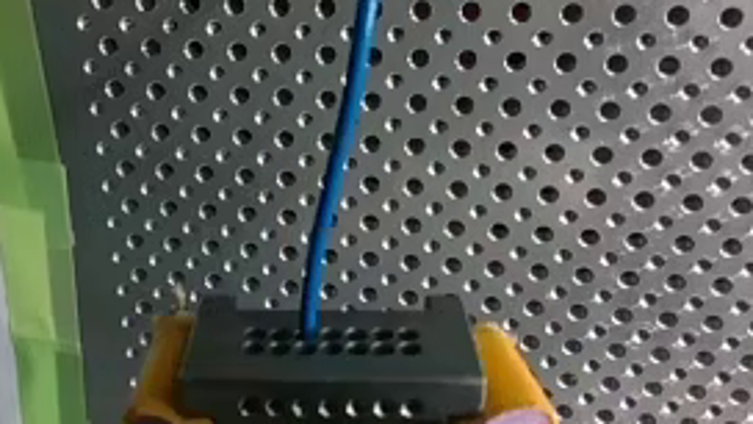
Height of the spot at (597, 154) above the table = 0 centimeters
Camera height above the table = 35 centimeters
